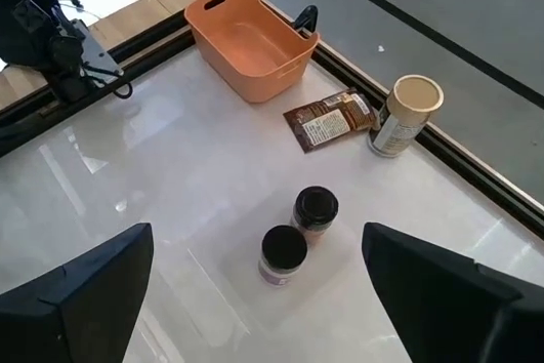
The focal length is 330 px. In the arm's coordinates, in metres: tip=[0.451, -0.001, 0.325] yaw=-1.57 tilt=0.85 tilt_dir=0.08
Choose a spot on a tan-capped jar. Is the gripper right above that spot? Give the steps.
Tan-capped jar: at (405, 111)
Spot straight below the gripper: (262, 322)
Gap right in the image ~ 0.182 m
Gap up in the image ~ 0.227 m
Image right, in the arm's axes = (cos(yaw), sin(yaw)) = (cos(-1.57), sin(-1.57)) = (0.001, -1.000)
Image up, in the arm's axes = (-sin(yaw), cos(yaw)) = (1.000, 0.001)
Move = gap right * image right + gap up * image up = 0.182 * (0.001, -1.000) + 0.227 * (1.000, 0.001) = (0.227, -0.182) m
Target = tip + move = (0.451, -0.001) + (0.227, -0.182) = (0.678, -0.183) m
Distance to move = sqrt(0.227**2 + (-0.182)**2) = 0.291 m
Lined up (within 0.02 m)? 0.291 >= 0.02, so no
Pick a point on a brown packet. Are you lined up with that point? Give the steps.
Brown packet: at (331, 119)
Spot straight below the gripper: (262, 322)
Gap right in the image ~ 0.118 m
Gap up in the image ~ 0.286 m
Image right, in the arm's axes = (cos(yaw), sin(yaw)) = (cos(-1.57), sin(-1.57)) = (0.001, -1.000)
Image up, in the arm's axes = (-sin(yaw), cos(yaw)) = (1.000, 0.001)
Move = gap right * image right + gap up * image up = 0.118 * (0.001, -1.000) + 0.286 * (1.000, 0.001) = (0.286, -0.118) m
Target = tip + move = (0.451, -0.001) + (0.286, -0.118) = (0.737, -0.119) m
Distance to move = sqrt(0.286**2 + (-0.118)**2) = 0.309 m
Lined up (within 0.02 m)? 0.309 >= 0.02, so no
